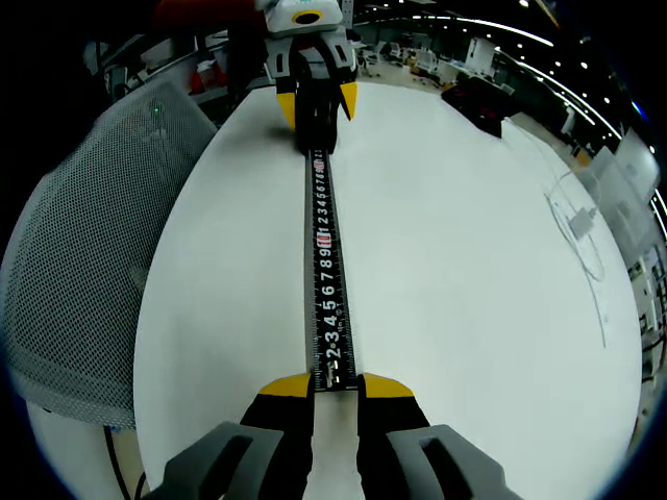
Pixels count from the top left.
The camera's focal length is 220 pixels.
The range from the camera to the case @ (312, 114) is 20.3 centimetres.
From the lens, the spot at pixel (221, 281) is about 15.2 centimetres away.
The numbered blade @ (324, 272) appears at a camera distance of 15.3 centimetres.
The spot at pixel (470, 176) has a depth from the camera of 23.2 centimetres.
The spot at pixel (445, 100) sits 40.1 centimetres from the camera.
